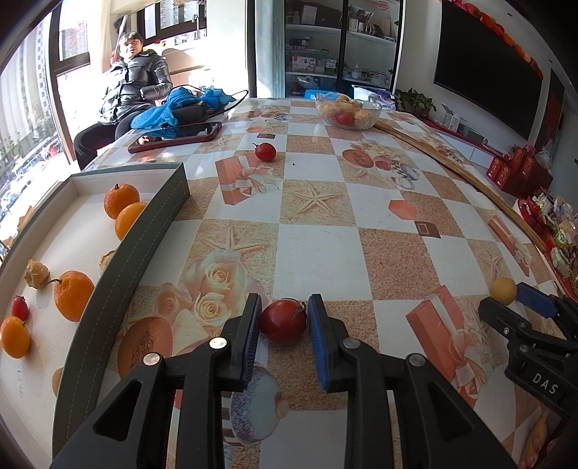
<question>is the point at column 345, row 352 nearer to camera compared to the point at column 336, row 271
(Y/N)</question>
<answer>Y</answer>
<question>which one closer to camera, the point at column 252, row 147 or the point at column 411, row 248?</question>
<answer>the point at column 411, row 248</answer>
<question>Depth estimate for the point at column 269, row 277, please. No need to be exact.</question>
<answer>approx. 14 centimetres</answer>
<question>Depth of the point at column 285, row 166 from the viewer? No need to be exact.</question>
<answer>approx. 24 centimetres</answer>
